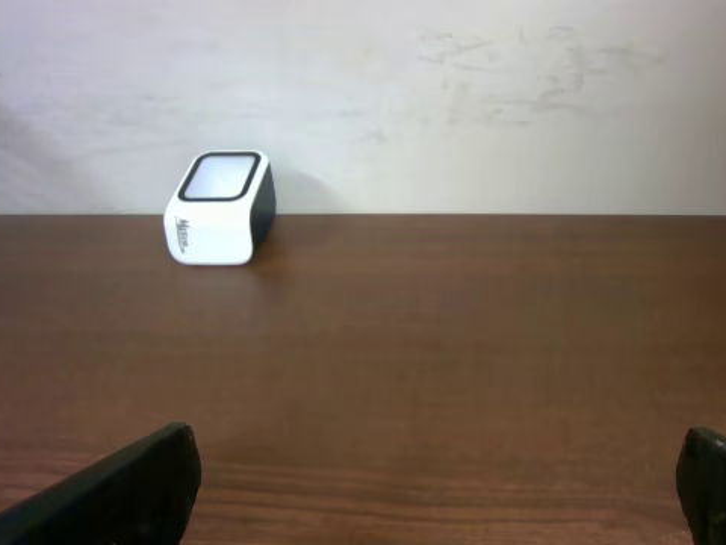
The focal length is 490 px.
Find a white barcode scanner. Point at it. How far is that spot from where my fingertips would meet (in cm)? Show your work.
Where the fingertips would meet: at (434, 451), depth: about 9.5 cm
White barcode scanner: at (220, 212), depth: about 49.4 cm
Ahead = object depth - fingertip depth = 49.4 - 9.5 = 39.9 cm
Right of the fingertips: about -21.8 cm
Down from the fingertips: about -9.3 cm
Straight-line distance = sqrt(ahead^2 + right^2 + down^2) = sqrt(39.9^2 + (-21.8)^2 + (-9.3)^2) = 46.4 cm
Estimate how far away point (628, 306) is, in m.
0.441
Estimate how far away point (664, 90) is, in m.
0.545
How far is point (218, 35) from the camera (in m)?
0.540
